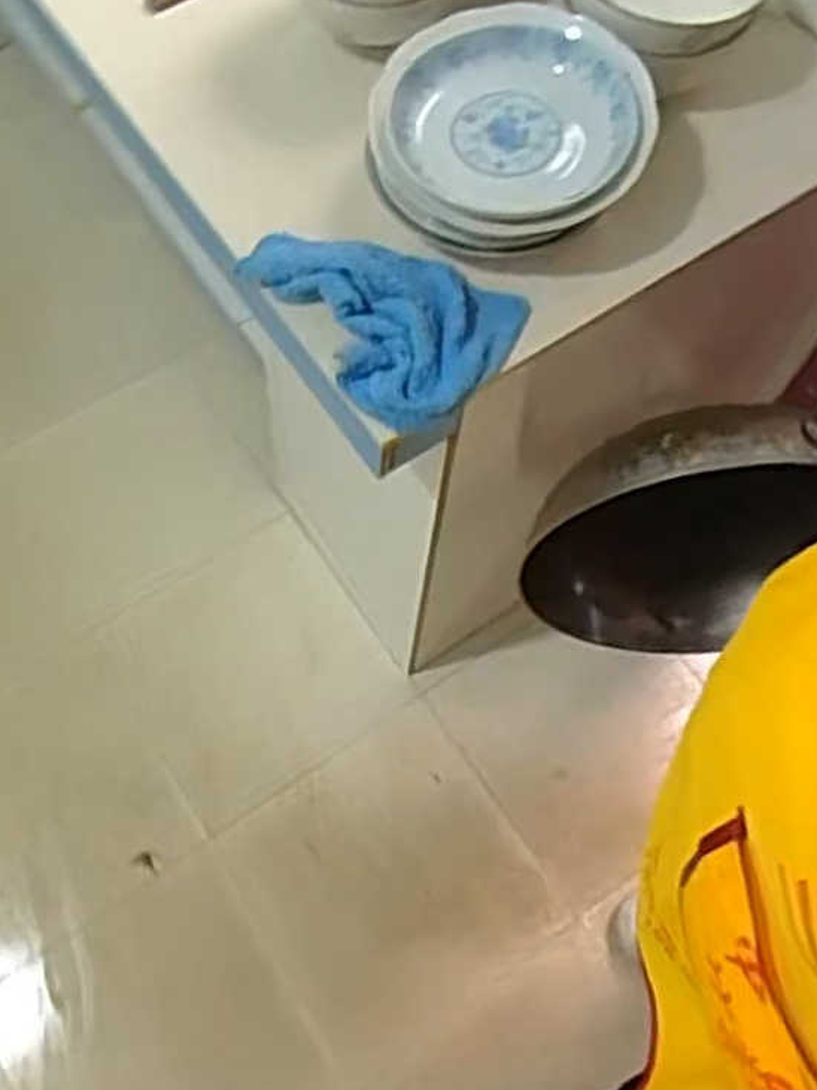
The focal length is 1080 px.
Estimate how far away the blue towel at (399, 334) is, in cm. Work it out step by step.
Endpoints: (236, 265), (489, 380)
True size: about 19.5 cm
Size in pixels = sqrt((489 - 236)^2 + (380 - 265)^2) = 278 px
Depth = focal length * true size / size in pixels = 1080 * 19.5 / 278 = 75.8 cm
